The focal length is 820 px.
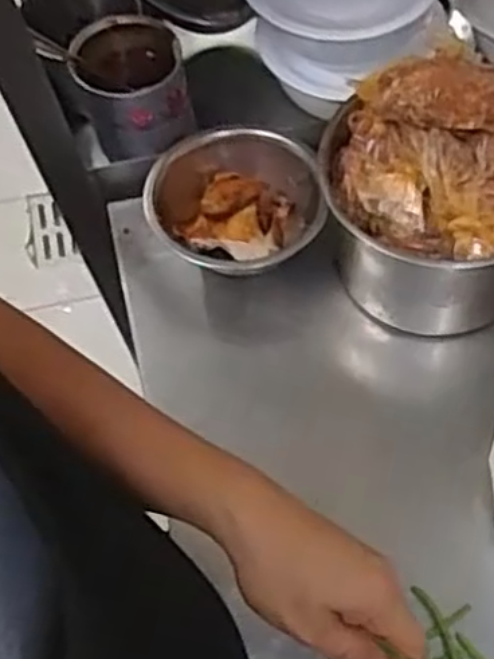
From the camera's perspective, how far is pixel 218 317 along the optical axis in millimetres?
739

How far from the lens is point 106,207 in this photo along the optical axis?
792mm

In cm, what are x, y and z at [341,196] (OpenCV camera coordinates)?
(7.9, -10.4, 66.9)

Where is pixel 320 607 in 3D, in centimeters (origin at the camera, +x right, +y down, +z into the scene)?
(3.9, 14.8, 41.7)

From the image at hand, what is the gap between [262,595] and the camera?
1.400 feet

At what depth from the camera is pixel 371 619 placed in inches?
16.53

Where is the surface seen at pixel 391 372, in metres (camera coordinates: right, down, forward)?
(0.132, 0.040, 0.730)

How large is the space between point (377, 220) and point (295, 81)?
26.0 cm

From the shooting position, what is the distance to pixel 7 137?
204.8cm

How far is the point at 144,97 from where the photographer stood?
2.551ft

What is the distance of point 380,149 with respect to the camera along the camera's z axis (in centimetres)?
64.9

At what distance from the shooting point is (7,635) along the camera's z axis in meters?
0.26

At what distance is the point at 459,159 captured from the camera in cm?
62.2
